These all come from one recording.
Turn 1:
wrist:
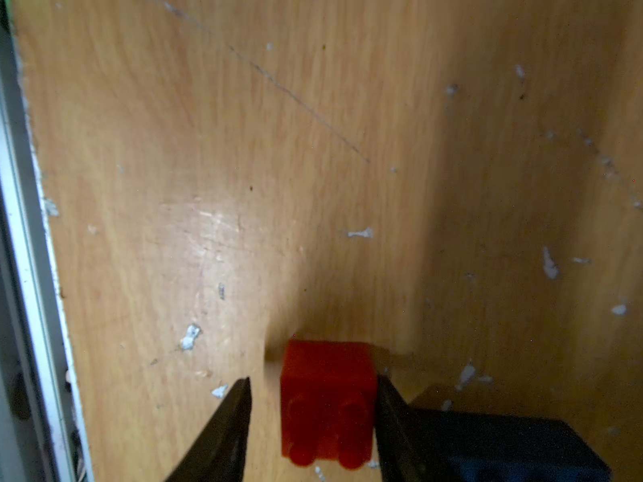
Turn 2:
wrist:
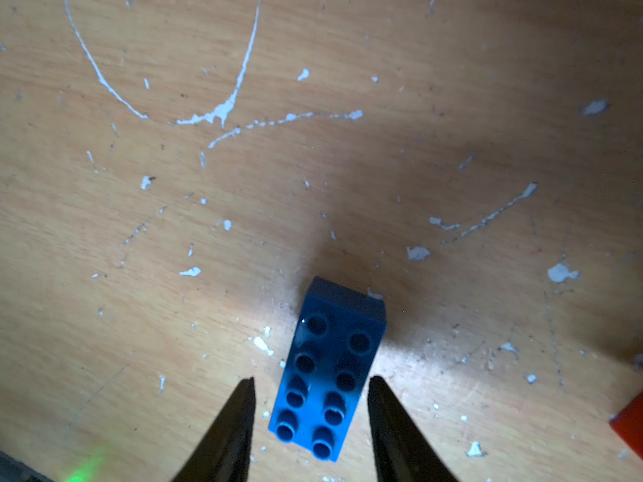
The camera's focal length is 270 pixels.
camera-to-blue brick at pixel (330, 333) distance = 100 millimetres
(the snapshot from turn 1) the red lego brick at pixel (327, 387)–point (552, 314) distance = 86 millimetres
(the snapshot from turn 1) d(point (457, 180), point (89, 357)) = 158 millimetres
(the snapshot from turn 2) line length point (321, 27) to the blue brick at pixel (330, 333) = 105 millimetres
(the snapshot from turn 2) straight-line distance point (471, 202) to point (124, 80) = 152 millimetres
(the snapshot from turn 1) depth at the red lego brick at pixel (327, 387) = 90 millimetres
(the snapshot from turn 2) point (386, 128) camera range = 102 millimetres
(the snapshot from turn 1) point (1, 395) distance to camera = 113 millimetres
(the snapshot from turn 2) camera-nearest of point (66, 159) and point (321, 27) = point (321, 27)
